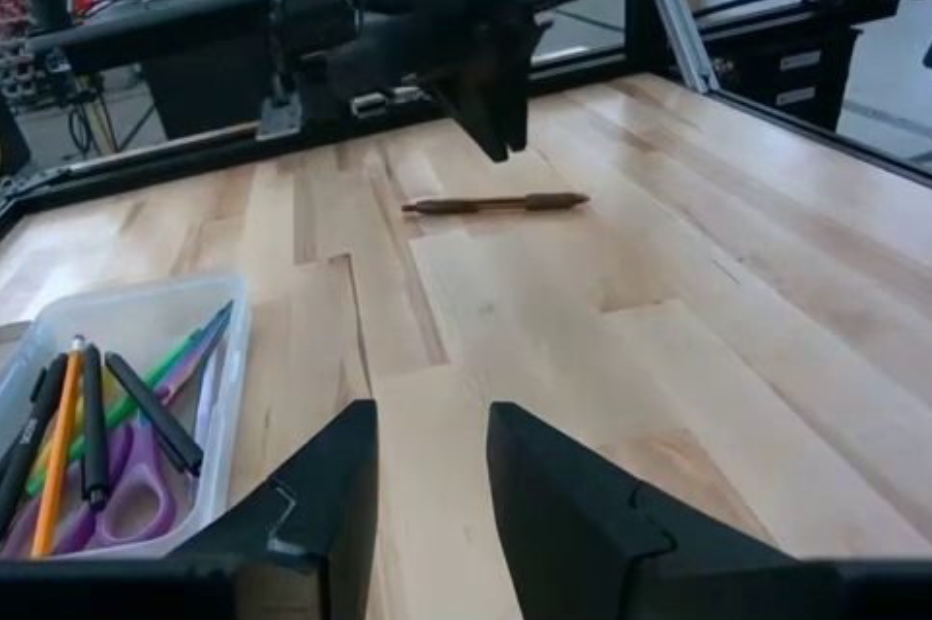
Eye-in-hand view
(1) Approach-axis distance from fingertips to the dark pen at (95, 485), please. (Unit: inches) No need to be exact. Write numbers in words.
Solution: five inches
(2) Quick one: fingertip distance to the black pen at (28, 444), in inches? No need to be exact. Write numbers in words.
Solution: eleven inches
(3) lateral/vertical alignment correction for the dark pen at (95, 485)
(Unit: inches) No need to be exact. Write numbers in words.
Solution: left five inches, down four inches
